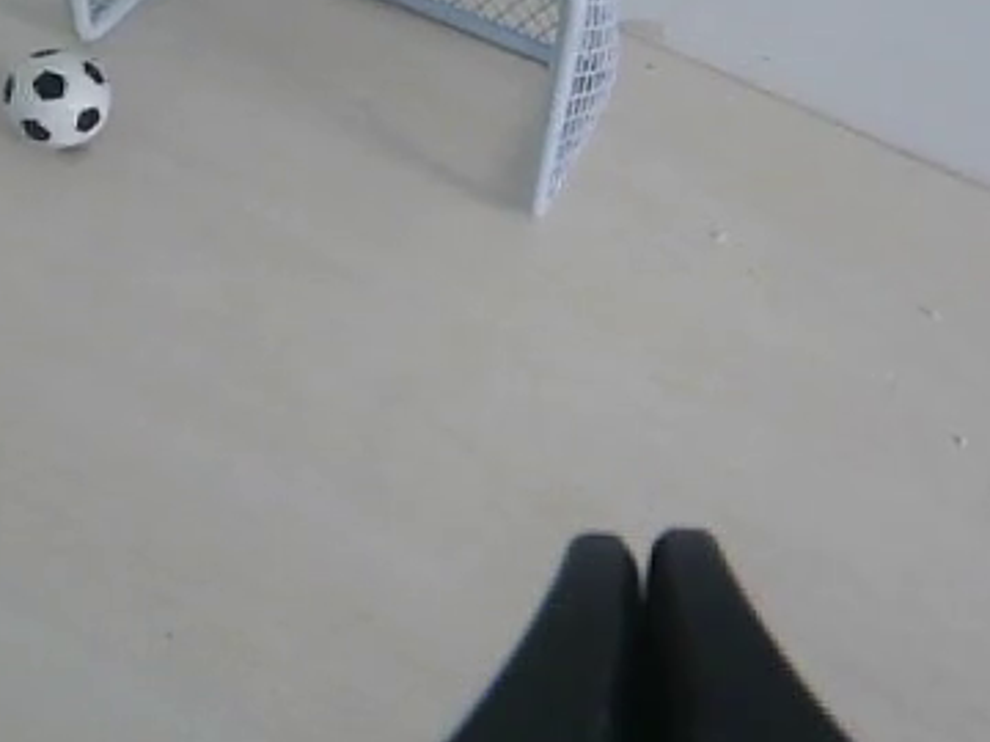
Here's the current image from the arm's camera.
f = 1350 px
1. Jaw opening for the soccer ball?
I'd put it at 36mm.
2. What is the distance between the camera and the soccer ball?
Approximately 488mm.
